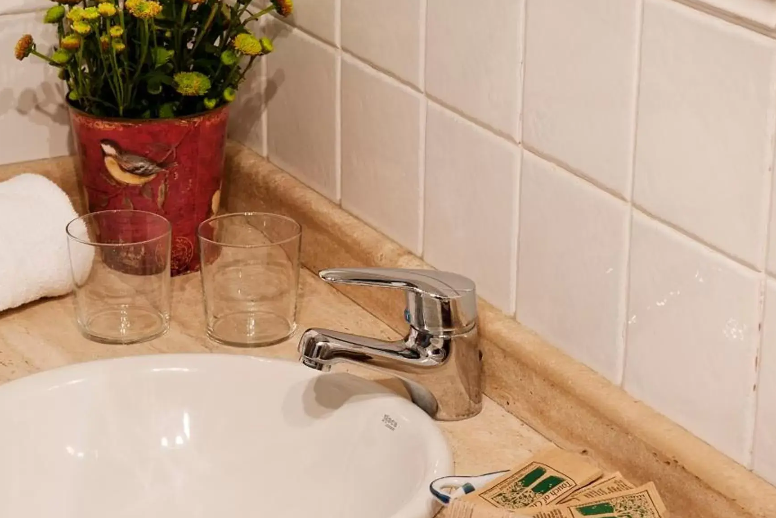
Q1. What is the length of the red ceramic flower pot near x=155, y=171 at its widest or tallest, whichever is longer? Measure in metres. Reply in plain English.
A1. Somewhere around 0.13 meters.

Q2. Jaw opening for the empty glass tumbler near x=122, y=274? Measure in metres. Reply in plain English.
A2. I'd put it at 0.08 meters.

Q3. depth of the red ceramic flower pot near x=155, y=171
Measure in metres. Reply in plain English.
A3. Close to 1.94 meters.

